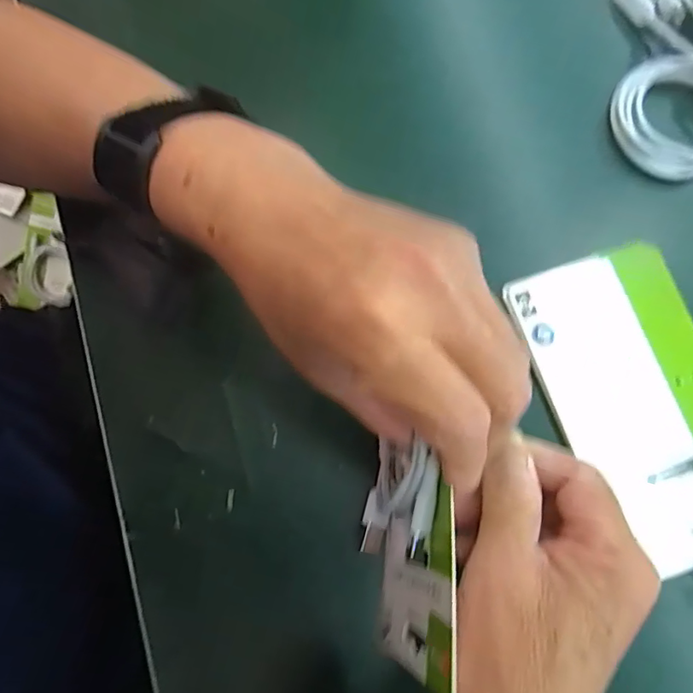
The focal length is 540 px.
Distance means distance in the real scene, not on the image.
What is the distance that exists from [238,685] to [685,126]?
440 mm

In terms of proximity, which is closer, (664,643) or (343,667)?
(343,667)

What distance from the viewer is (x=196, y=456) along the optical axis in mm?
305

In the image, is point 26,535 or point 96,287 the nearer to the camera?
point 26,535

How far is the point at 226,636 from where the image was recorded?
278 millimetres

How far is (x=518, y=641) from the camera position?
17.7 centimetres

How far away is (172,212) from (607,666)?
242 mm

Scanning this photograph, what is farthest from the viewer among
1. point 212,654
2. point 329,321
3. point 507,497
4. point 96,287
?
point 96,287

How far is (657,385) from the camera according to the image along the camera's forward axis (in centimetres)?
30.0

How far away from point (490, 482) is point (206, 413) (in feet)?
0.557

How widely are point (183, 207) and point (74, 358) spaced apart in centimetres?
25.8

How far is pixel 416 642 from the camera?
22.9cm

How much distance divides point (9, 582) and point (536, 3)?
0.582 meters

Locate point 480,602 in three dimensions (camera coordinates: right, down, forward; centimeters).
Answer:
(4.9, 9.5, 18.7)

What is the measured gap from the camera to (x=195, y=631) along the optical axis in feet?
0.906

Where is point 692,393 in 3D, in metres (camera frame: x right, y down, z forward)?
(0.204, 0.029, 0.302)

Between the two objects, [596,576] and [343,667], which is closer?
[596,576]

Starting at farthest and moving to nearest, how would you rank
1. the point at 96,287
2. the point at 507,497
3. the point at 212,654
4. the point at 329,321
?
the point at 96,287
the point at 212,654
the point at 507,497
the point at 329,321

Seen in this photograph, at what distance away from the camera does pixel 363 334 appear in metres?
0.166

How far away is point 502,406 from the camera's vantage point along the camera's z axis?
179mm

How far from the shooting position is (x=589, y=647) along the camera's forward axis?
177 millimetres

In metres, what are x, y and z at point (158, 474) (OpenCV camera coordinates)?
(-0.104, 0.073, 0.300)

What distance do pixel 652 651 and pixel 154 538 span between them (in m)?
0.361
